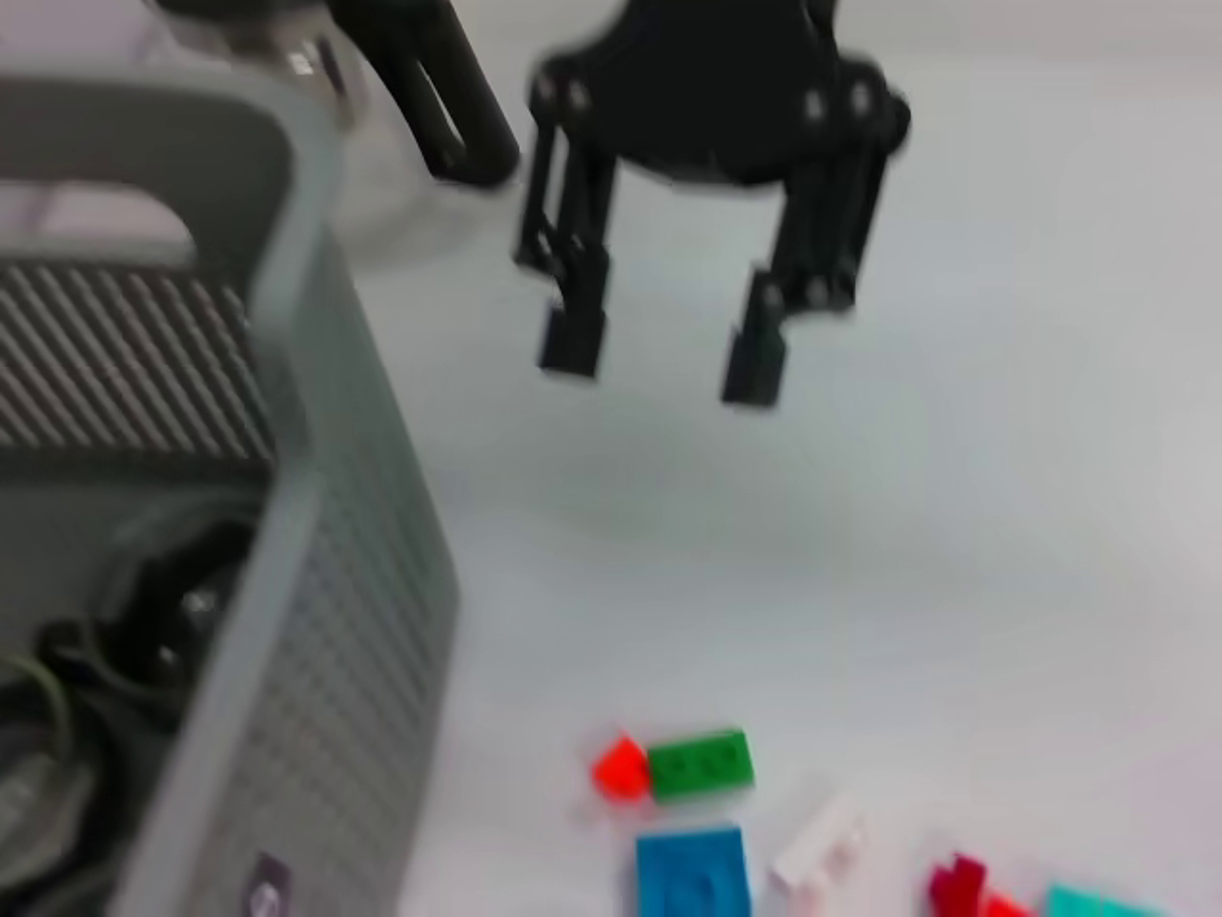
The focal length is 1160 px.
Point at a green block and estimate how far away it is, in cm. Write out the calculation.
Pixel: (711, 763)
Opposite edges: (652, 774), (749, 756)
Size in the image = sqrt((749 - 652)**2 + (774 - 756)**2) = 99 px
Physical size ~ 3.0 cm
Depth = focal length * physical size / size in the image = 1160 * 3.0 / 99 = 35.2 cm
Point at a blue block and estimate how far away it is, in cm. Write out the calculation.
Pixel: (690, 874)
Opposite edges: (639, 876), (745, 871)
Size in the image = sqrt((745 - 639)**2 + (876 - 871)**2) = 106 px
Physical size ~ 3.1 cm
Depth = focal length * physical size / size in the image = 1160 * 3.1 / 106 = 33.9 cm
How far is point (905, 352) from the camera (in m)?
0.451
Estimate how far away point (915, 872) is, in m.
0.341
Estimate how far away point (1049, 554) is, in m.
0.392
